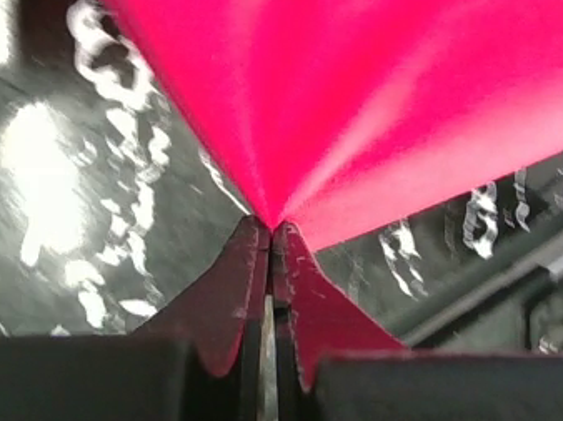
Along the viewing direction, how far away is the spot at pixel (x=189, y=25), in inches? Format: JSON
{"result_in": 6.9}
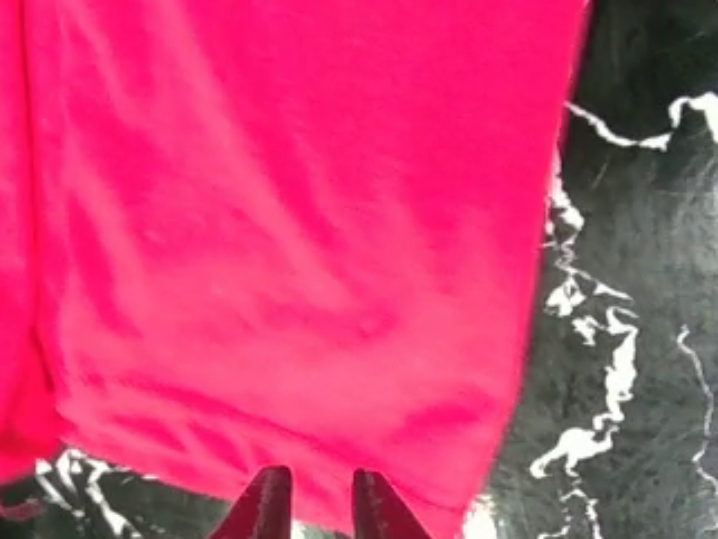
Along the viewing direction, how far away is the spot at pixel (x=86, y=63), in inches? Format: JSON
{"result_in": 8.3}
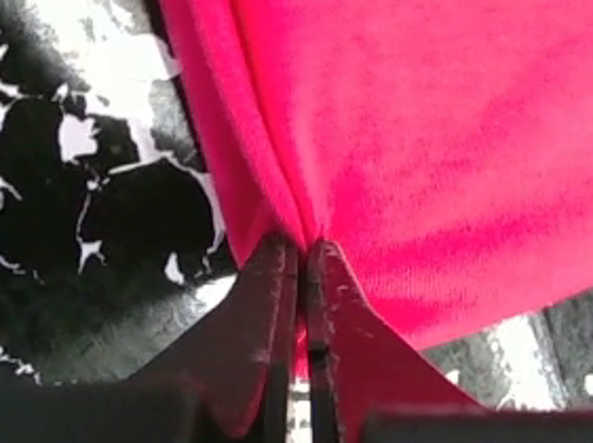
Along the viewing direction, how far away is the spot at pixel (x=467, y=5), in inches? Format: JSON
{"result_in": 5.7}
